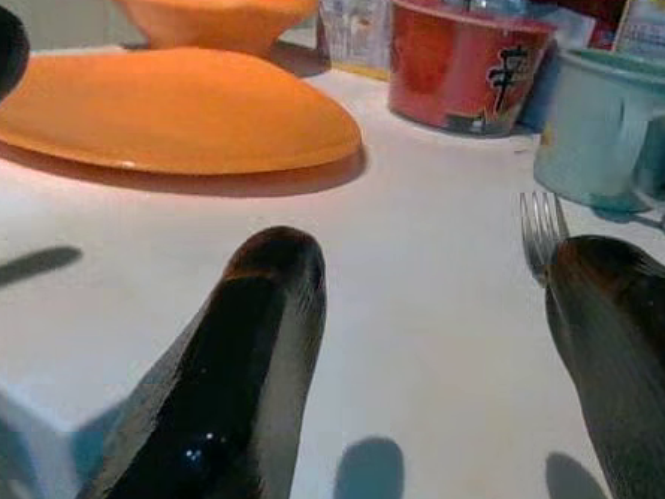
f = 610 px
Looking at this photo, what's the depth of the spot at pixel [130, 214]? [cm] 27.0 centimeters
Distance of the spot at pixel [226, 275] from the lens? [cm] 8.7 centimeters
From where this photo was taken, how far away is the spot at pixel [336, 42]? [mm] 576 millimeters
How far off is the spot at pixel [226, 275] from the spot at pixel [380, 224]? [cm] 21.2 centimeters
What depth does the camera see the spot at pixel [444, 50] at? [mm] 414 millimeters
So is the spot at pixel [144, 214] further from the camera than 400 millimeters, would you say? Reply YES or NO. NO
